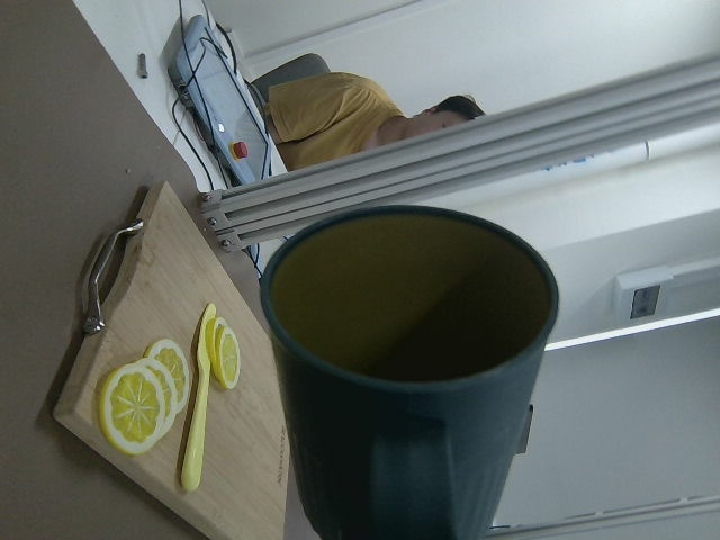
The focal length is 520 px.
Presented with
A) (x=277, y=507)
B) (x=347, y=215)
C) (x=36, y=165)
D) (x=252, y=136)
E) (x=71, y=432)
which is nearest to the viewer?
(x=347, y=215)

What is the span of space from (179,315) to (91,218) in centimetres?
10.5

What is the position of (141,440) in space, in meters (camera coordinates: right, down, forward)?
(-0.143, 0.110, 0.342)

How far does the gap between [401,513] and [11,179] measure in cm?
31.9

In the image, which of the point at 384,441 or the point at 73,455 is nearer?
the point at 384,441

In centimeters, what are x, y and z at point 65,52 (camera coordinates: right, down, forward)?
(-22.7, -17.1, 40.2)

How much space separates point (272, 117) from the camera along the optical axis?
60.63 inches

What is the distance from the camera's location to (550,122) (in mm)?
502

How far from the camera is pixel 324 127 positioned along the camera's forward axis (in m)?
1.539

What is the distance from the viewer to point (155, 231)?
43.8cm

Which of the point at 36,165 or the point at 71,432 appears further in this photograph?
the point at 36,165

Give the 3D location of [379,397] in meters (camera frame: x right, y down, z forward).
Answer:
(0.004, 0.026, 0.108)

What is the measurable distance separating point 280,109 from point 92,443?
53.21 inches

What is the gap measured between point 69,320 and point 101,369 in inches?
1.56

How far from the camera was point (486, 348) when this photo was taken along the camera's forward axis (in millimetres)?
159

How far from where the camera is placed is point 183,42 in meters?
0.852

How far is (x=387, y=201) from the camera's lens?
1.824 ft

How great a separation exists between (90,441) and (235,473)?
0.595 ft

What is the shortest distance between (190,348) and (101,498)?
0.142m

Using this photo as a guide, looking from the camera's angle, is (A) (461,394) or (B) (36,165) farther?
(B) (36,165)

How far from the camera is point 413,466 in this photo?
4.41 inches

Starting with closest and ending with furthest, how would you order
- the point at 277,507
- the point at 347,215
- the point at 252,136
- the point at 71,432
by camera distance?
the point at 347,215 → the point at 71,432 → the point at 277,507 → the point at 252,136

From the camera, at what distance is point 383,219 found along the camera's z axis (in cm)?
15.4
